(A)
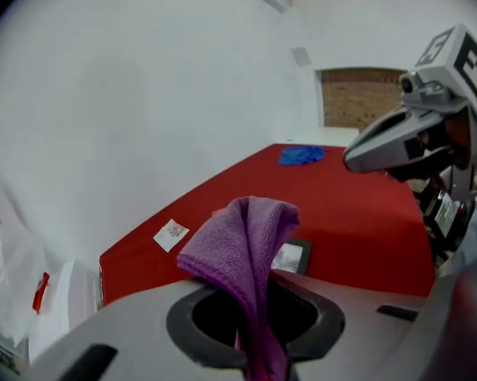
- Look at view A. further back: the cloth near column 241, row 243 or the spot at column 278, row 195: the spot at column 278, row 195
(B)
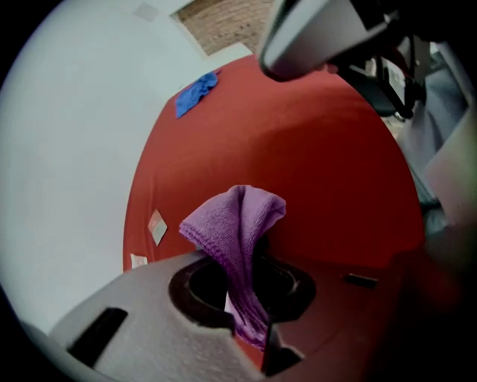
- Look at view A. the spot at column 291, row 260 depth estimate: 8.3 inches
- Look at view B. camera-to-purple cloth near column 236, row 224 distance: 3.7 inches
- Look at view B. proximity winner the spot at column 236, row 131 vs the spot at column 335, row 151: the spot at column 335, row 151
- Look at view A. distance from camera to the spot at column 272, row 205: 4.2 inches
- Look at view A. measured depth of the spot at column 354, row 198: 12.3 inches
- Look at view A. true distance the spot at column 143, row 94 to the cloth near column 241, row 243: 23.6 inches
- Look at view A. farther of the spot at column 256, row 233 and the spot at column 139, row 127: the spot at column 139, row 127
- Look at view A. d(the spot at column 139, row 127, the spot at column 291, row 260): 23.8 inches
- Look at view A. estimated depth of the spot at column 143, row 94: 15.4 inches
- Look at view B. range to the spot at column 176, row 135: 12.8 inches
